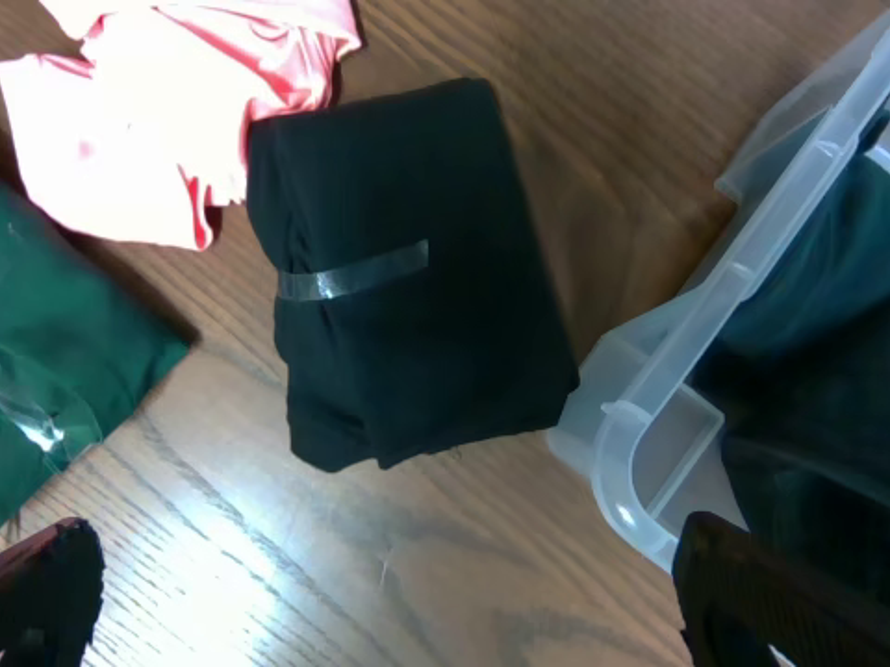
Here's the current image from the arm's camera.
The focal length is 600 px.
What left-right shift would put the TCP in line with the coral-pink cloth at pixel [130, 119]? Left 12.0 cm.
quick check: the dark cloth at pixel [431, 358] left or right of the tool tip Right.
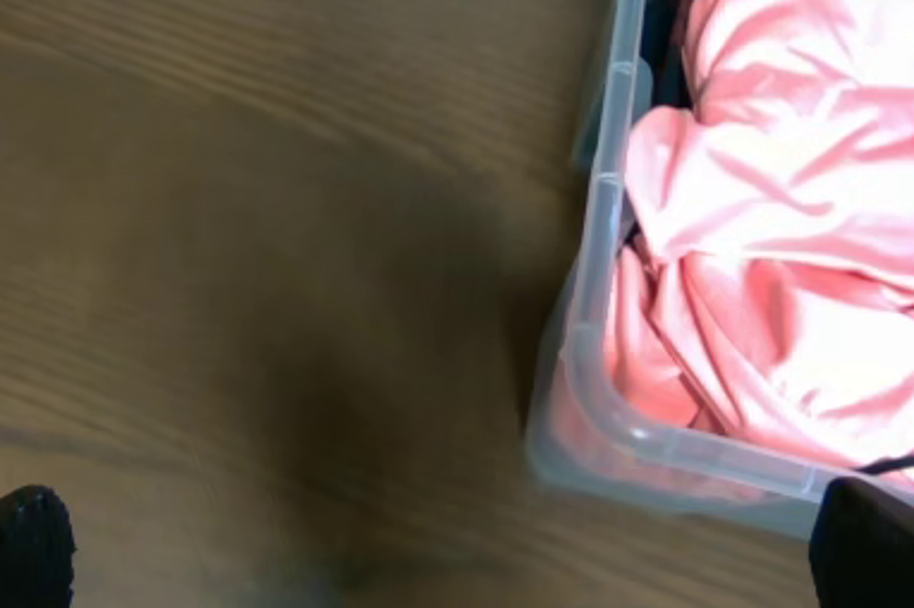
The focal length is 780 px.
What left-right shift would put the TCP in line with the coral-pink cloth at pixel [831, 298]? Right 12.6 cm.
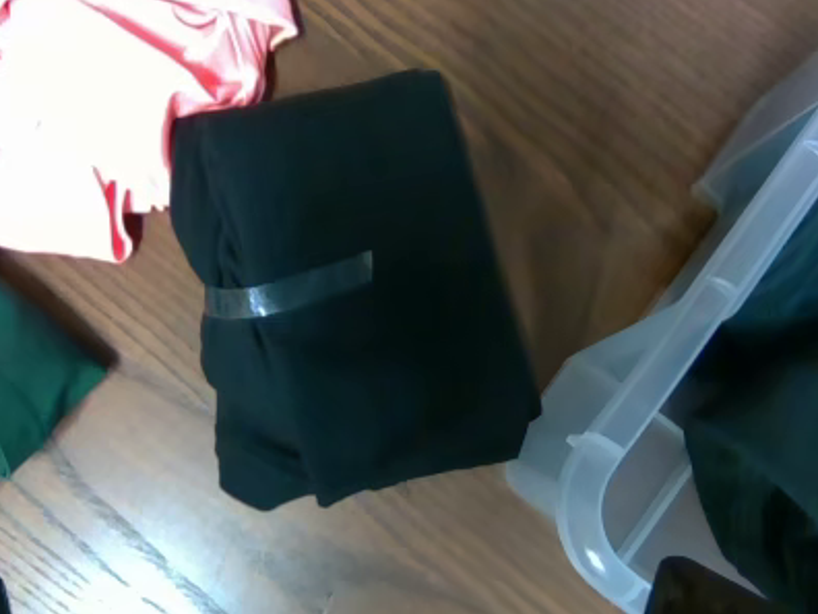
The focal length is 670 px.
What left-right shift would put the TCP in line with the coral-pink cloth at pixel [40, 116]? Left 12.0 cm.
